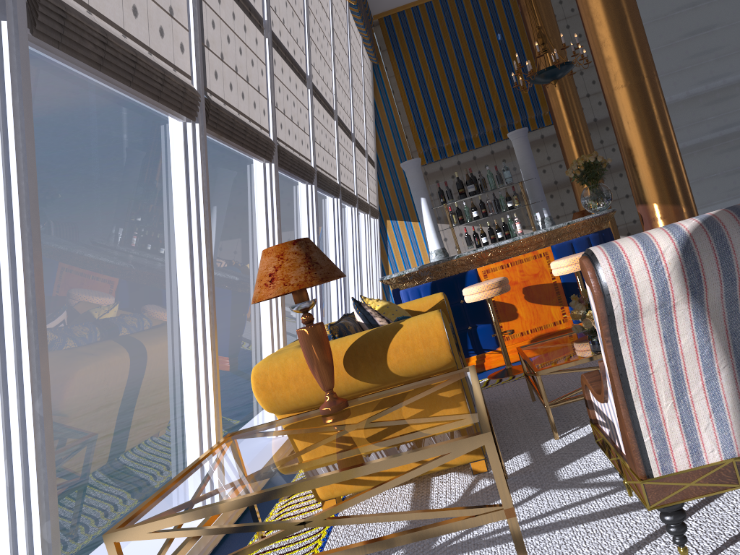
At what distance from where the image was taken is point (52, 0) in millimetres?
2131

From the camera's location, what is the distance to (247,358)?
73.8 feet

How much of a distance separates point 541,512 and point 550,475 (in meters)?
0.36

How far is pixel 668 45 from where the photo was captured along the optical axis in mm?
11637

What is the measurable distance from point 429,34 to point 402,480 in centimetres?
1149

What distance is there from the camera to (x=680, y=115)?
11675mm

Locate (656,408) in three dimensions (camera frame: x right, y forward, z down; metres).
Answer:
(0.75, 1.76, 0.34)

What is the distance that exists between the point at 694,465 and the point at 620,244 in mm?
656

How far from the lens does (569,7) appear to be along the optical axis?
11935mm

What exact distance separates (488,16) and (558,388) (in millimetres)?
9524

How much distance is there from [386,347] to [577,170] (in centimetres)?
368

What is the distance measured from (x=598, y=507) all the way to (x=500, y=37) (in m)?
11.0

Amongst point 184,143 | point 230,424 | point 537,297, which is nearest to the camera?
point 184,143

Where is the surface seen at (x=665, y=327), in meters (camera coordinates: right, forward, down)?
(0.75, 1.70, 0.12)

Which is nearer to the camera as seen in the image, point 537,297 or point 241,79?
point 241,79

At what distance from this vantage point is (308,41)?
641 centimetres

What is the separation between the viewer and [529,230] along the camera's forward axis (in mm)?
7118

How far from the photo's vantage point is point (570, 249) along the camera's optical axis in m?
5.78

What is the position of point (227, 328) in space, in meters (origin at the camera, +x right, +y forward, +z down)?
(-5.39, 22.07, 1.52)

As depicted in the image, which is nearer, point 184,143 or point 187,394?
point 187,394

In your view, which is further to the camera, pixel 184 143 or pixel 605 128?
pixel 605 128

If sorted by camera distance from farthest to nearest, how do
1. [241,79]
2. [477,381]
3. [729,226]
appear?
[241,79], [477,381], [729,226]

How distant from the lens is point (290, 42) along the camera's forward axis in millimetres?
5728
